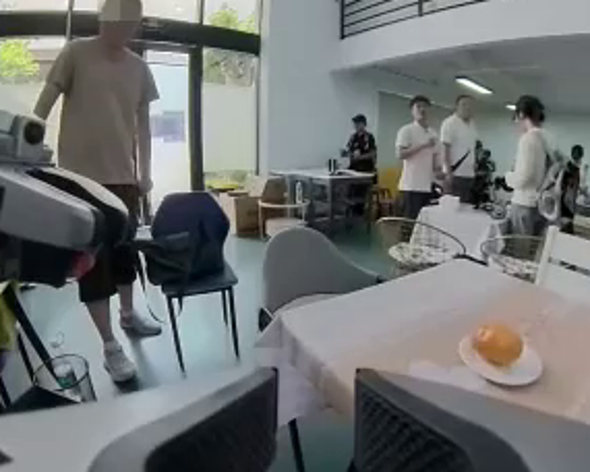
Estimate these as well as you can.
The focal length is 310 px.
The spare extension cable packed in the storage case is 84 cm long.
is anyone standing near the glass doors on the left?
yes, one person

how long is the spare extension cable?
84 cm

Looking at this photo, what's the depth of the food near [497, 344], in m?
0.45

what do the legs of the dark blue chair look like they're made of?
They look like thin black metal.

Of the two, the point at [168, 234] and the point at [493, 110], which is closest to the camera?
point at [168, 234]

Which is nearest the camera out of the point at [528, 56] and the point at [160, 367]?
point at [160, 367]

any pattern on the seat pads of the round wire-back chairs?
dark and light mottled print

